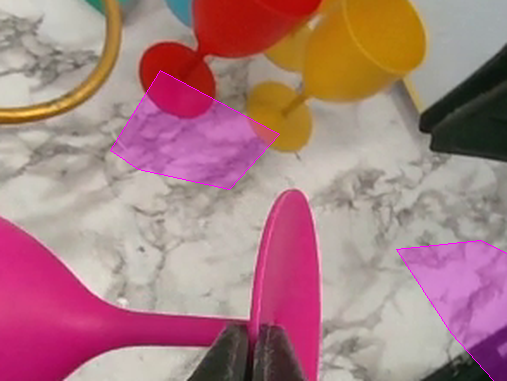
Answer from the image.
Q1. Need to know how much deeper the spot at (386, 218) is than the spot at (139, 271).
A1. 0.16 metres

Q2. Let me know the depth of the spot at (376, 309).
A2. 0.65 metres

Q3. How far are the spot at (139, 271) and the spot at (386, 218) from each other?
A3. 0.28 metres

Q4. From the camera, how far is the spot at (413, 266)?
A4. 0.69 metres

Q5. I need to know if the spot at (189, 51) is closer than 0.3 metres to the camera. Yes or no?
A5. No

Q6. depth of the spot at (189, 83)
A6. 0.63 metres

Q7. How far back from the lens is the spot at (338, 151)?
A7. 0.70 metres

